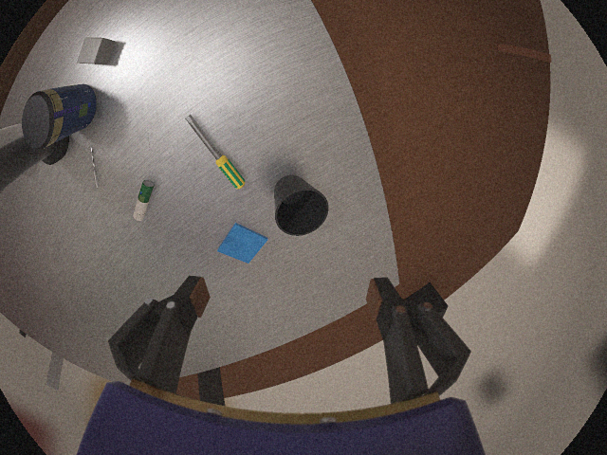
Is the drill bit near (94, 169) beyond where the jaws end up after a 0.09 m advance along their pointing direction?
yes
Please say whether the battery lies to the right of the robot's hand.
no
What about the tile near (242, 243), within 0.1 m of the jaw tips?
no
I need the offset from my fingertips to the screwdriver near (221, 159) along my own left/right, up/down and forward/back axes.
left 0.108 m / up 0.048 m / forward 0.209 m
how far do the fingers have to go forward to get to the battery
~0.176 m
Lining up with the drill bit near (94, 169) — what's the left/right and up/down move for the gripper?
left 0.333 m / up 0.073 m
